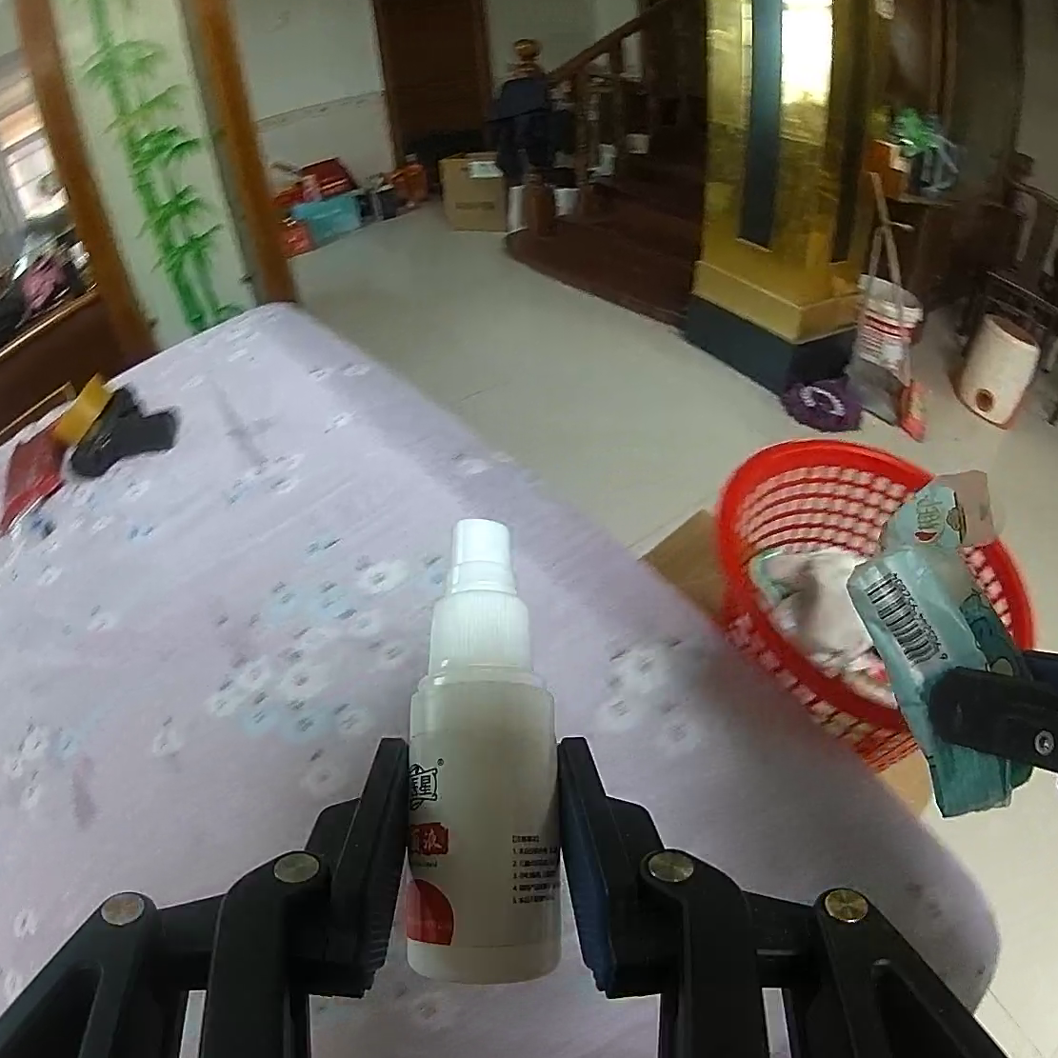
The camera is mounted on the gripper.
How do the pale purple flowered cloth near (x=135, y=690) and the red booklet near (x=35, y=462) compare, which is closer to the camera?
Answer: the pale purple flowered cloth
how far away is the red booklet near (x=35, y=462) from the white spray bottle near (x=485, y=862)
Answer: 24 inches
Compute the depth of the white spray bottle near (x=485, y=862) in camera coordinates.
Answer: 4 inches
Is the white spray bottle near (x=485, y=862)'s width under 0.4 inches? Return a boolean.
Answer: false
